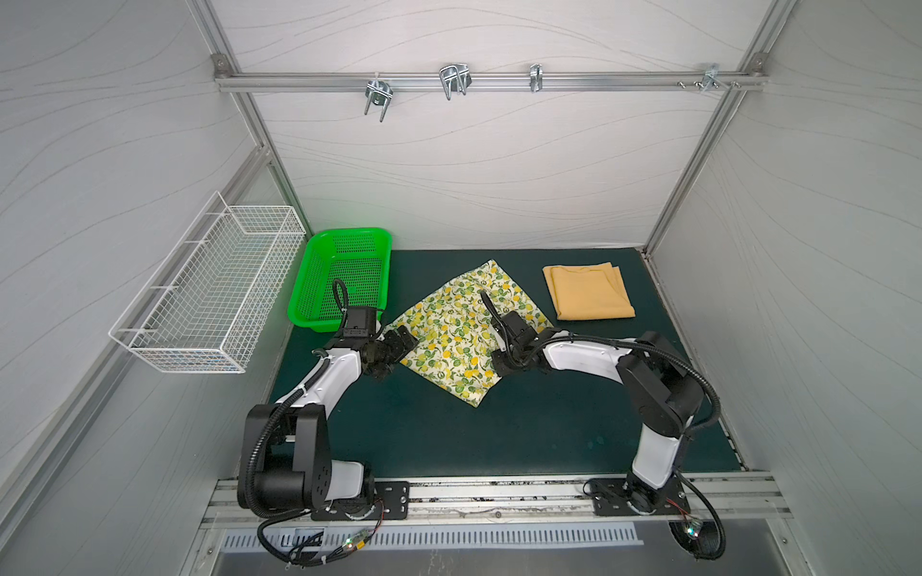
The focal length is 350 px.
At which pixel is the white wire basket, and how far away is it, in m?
(201, 309), 0.690 m
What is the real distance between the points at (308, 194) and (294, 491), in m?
0.893
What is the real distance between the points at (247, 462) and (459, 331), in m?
0.636
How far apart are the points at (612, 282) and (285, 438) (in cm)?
99.2
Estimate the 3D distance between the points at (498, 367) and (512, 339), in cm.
12.5
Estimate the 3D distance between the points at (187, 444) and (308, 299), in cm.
45.6
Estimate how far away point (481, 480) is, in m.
0.780
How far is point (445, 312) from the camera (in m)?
1.051
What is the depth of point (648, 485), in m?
0.644
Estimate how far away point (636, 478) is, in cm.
66.0
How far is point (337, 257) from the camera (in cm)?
119.9
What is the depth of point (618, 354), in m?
0.547
